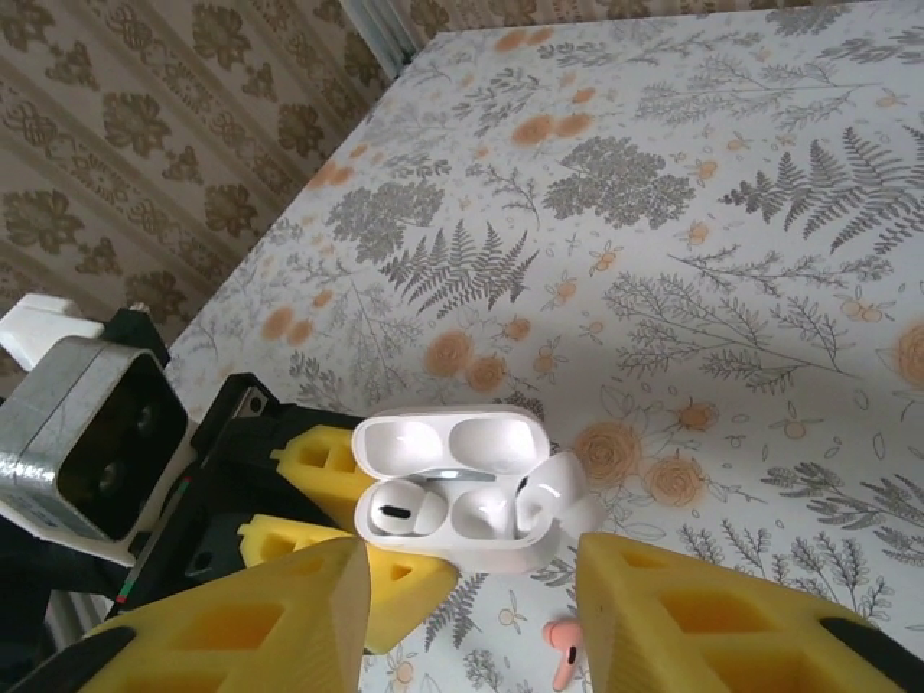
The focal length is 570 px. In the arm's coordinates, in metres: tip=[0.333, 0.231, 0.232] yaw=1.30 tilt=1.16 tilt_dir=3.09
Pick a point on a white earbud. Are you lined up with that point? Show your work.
White earbud: pixel (406, 508)
Going straight down, the gripper lands: below the image
Error right in the image ≈ -0.044 m
Error up in the image ≈ 0.035 m
Image right, in the arm's axes = (cos(yaw), sin(yaw)) = (cos(1.30), sin(1.30)) = (0.267, 0.964)
Image up, in the arm's axes = (-sin(yaw), cos(yaw)) = (-0.964, 0.267)
Move = error right · image right + error up · image up = -0.044 · (0.267, 0.964) + 0.035 · (-0.964, 0.267) = (-0.045, -0.033) m
Target = tip + move = (0.333, 0.231) + (-0.045, -0.033) = (0.288, 0.198) m
Length of the move = √((-0.045)² + (-0.033)²) = 0.056 m
Lined up (within 0.02 m)? 0.056 ≥ 0.02, so no
